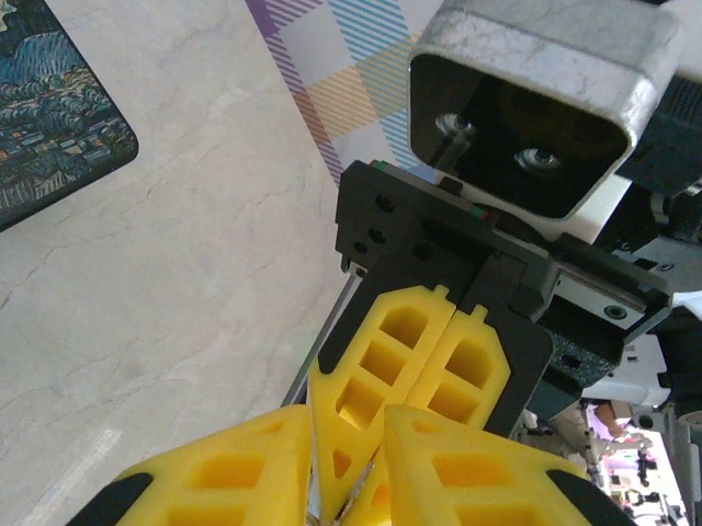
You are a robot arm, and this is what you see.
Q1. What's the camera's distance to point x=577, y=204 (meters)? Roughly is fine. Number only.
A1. 0.09

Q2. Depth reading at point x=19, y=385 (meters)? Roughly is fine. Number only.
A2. 0.26

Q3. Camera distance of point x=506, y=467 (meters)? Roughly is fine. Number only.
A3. 0.07

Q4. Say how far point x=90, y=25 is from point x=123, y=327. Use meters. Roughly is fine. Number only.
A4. 0.25

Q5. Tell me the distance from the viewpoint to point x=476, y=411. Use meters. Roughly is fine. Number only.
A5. 0.11

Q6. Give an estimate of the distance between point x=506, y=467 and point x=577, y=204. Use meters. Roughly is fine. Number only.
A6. 0.06

